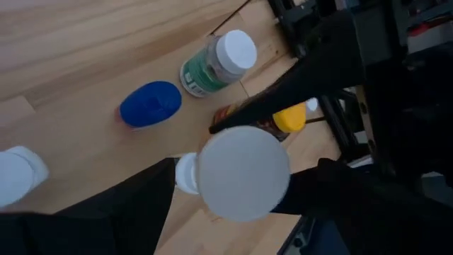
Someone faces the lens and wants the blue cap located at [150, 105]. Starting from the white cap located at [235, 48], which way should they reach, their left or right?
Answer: right
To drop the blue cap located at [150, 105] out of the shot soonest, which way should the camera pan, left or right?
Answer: right
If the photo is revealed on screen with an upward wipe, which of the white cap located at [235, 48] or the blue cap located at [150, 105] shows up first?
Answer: the blue cap
